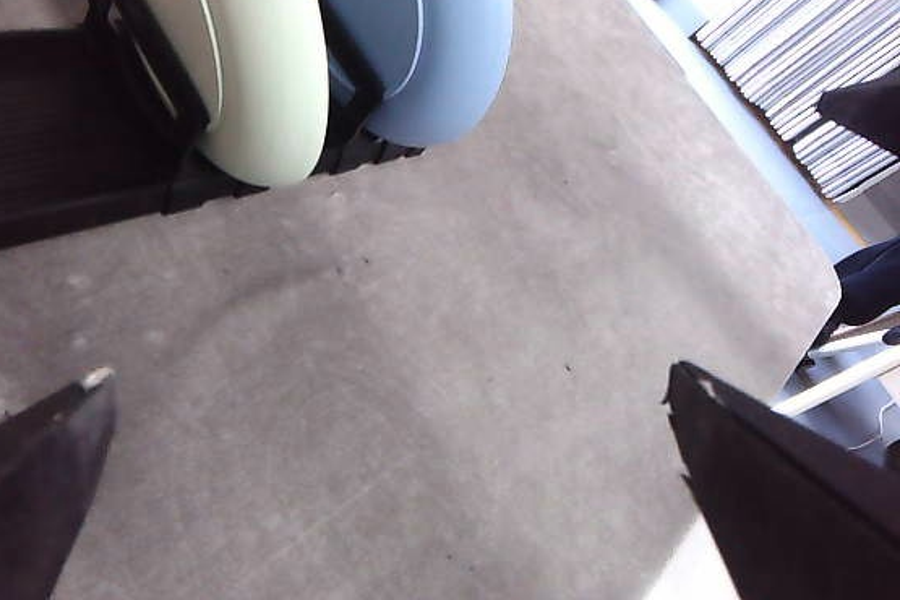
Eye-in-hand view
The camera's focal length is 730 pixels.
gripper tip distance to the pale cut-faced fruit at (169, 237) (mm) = not found
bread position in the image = no bread in this image
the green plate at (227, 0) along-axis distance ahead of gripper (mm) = 186
